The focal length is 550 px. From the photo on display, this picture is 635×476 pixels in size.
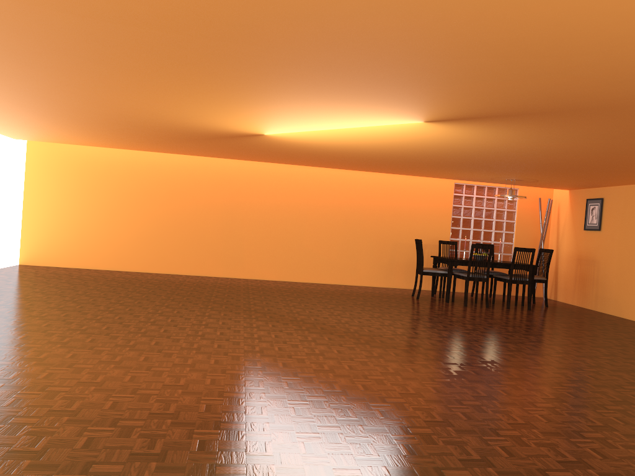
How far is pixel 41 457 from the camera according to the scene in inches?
75.8

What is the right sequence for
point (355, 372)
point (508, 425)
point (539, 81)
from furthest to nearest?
1. point (355, 372)
2. point (539, 81)
3. point (508, 425)

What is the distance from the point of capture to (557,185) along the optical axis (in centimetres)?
779

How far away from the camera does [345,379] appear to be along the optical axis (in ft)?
10.6

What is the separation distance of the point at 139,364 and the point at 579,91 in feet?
9.47

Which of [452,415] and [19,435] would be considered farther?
[452,415]

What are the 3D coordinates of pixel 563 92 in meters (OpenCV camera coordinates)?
(1.34, -0.80, 3.00)

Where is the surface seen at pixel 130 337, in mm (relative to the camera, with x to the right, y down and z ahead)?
(-1310, 697, 3853)

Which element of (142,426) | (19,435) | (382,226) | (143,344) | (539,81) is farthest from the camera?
(382,226)

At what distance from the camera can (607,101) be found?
3.12 m

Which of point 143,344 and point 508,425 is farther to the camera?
point 143,344

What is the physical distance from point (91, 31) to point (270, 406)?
197cm

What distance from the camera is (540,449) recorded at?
7.74ft

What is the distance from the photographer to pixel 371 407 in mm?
2745

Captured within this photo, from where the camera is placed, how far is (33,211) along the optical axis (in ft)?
25.5

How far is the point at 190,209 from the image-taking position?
808cm

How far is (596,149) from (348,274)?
14.4ft

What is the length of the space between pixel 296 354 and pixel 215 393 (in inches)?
40.5

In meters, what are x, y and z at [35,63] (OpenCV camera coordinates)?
(-1.68, -1.04, 3.26)

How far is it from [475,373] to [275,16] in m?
2.55

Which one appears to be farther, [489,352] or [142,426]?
[489,352]

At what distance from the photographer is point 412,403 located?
285 cm

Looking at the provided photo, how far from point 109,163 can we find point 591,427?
706 centimetres
